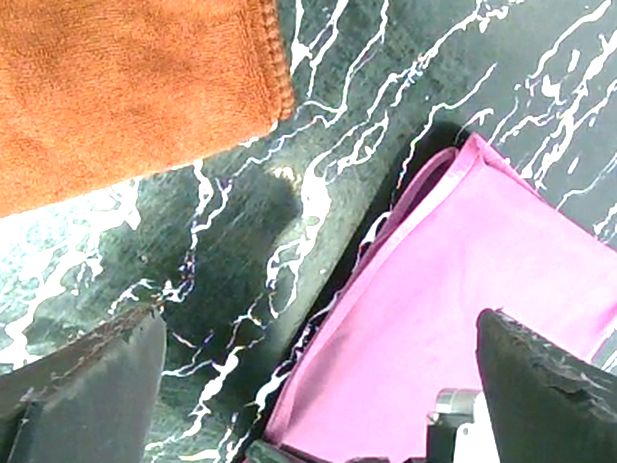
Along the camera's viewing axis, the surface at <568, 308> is 44.7 cm out.
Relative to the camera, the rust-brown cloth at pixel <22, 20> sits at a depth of 19.9 cm.
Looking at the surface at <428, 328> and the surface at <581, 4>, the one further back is the surface at <428, 328>.
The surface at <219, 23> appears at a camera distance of 22.6 cm.
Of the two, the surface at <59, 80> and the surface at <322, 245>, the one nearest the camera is the surface at <59, 80>.
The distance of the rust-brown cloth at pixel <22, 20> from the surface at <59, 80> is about 2.1 cm.
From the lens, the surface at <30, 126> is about 21.3 cm away.
